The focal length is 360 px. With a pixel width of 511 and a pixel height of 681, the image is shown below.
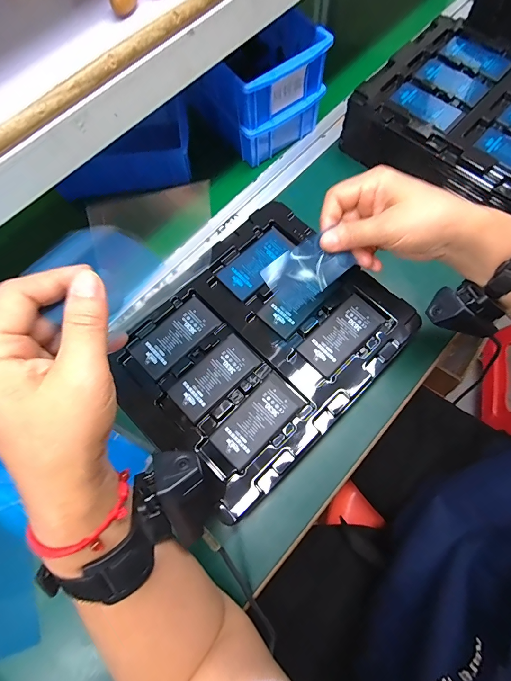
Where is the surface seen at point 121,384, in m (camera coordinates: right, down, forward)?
(-0.130, 0.044, 0.352)

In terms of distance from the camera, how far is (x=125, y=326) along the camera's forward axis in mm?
370

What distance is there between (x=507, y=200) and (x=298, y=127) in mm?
293

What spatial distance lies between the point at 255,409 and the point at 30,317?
0.683ft

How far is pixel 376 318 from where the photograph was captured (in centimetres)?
36.5

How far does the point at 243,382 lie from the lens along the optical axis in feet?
1.154

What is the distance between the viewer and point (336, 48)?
0.915 m

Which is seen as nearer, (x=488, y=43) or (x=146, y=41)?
(x=146, y=41)

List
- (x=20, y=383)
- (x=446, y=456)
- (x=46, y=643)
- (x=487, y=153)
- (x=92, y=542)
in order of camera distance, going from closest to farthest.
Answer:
(x=20, y=383)
(x=92, y=542)
(x=46, y=643)
(x=487, y=153)
(x=446, y=456)

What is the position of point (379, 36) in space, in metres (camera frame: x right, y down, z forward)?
(0.287, -0.703, 0.845)

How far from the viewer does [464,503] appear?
0.293 metres

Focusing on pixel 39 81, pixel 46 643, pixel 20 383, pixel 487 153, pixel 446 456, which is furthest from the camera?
pixel 446 456

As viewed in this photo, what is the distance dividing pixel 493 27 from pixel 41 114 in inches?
25.47

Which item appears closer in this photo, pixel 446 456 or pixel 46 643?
pixel 46 643

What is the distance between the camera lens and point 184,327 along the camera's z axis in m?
0.371

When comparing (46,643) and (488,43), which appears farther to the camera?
(488,43)

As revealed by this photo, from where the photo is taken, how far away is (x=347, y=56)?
0.918 m

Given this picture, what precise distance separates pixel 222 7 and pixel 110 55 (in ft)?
0.372

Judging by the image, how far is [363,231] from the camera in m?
0.296

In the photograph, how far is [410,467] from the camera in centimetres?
47.9

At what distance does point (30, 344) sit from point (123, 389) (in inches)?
6.83

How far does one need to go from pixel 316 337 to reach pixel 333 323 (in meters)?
0.024

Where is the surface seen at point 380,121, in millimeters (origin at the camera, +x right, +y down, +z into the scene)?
(154, -268, 447)
